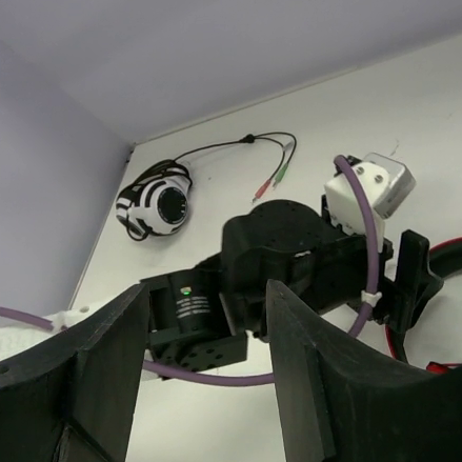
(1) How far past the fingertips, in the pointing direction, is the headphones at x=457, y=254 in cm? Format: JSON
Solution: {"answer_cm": 16.9}
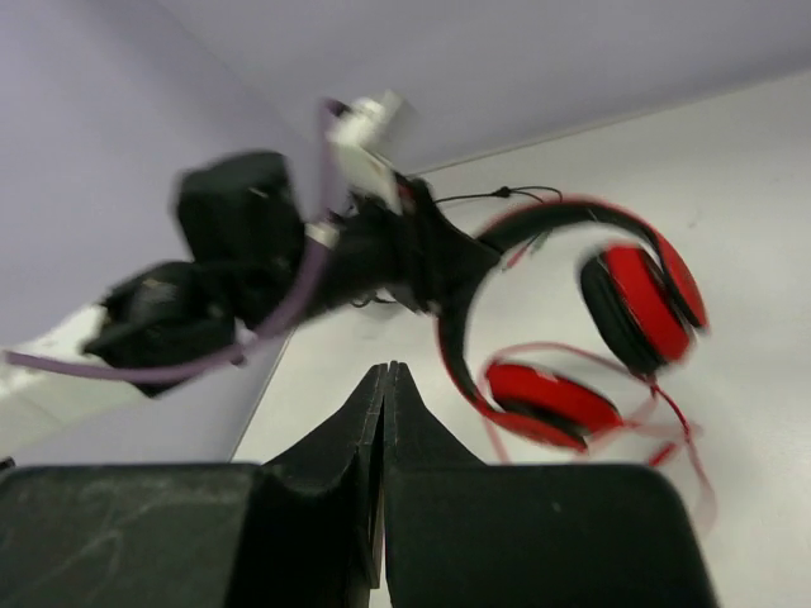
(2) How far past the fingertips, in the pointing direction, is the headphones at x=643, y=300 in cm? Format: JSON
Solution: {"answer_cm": 9.9}
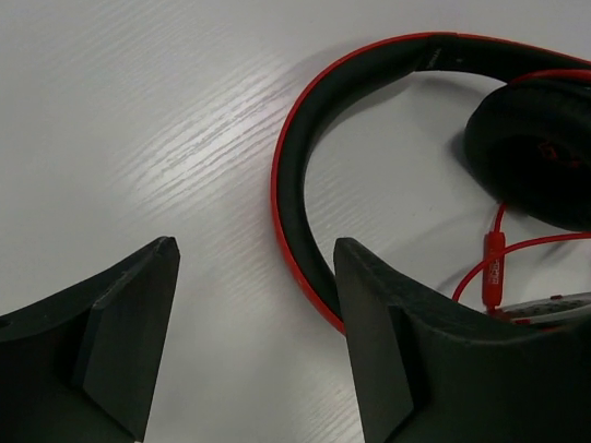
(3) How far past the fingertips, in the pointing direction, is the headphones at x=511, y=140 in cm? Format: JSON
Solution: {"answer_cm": 7.4}
